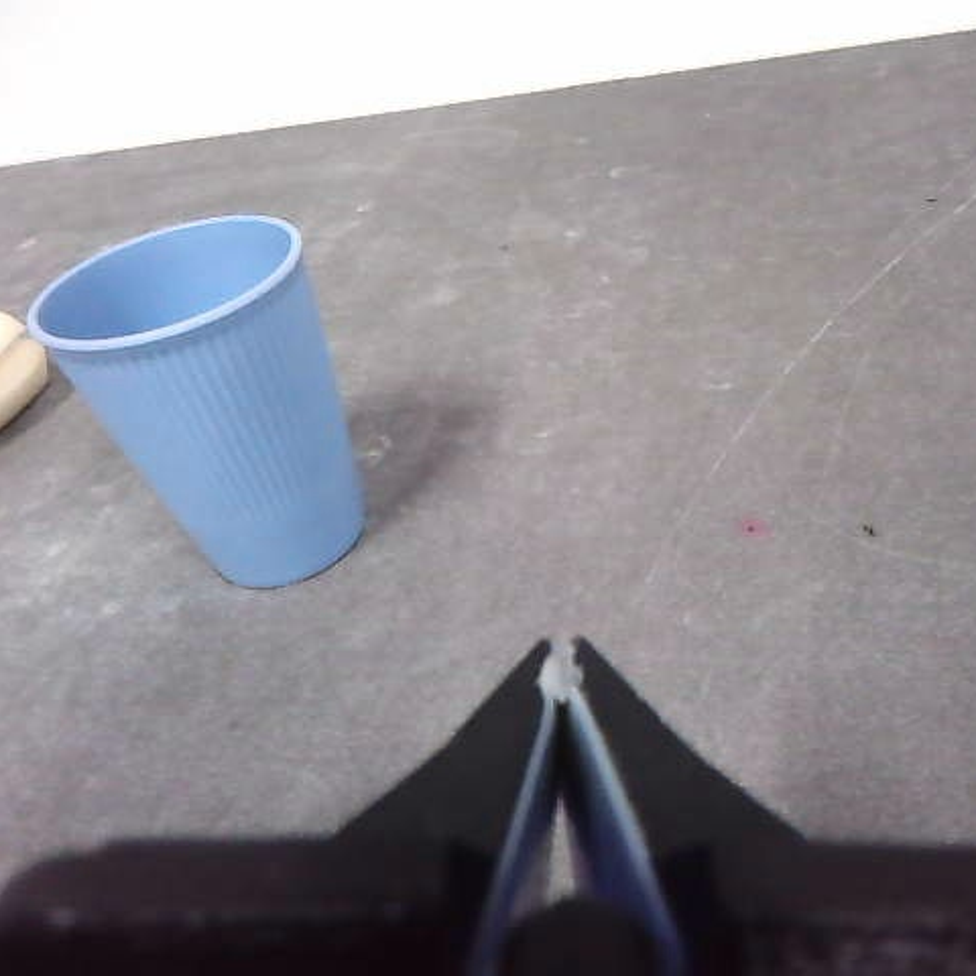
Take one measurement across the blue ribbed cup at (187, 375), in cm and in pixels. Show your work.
Physical span ≈ 12.0 cm
Edges: (151, 234), (242, 584)
Apparent span = √((242 - 151)² + (584 - 234)²) = 362 px
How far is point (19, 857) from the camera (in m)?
0.250
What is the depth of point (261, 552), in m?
0.306
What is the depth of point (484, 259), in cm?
50.1
